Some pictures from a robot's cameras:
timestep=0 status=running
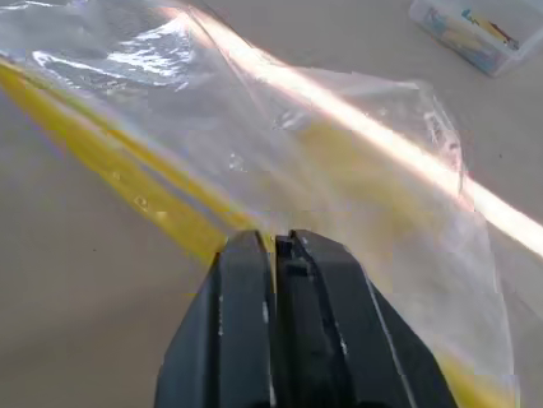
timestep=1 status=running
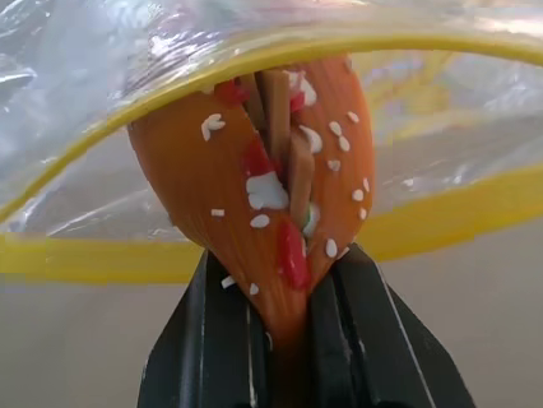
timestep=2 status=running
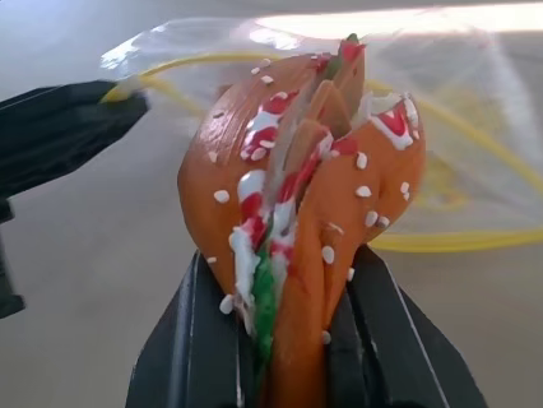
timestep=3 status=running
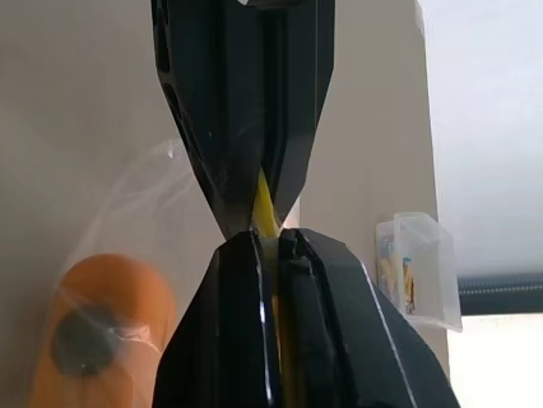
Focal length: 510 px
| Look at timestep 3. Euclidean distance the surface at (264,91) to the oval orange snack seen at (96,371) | 107 millimeters |
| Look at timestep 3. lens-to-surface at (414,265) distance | 531 millimeters |
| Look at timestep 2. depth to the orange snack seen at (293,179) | 71 millimeters |
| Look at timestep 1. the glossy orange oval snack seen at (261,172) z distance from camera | 69 millimeters |
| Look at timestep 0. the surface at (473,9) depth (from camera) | 444 millimeters |
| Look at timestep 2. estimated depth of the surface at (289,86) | 89 millimeters |
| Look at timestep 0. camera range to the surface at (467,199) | 279 millimeters |
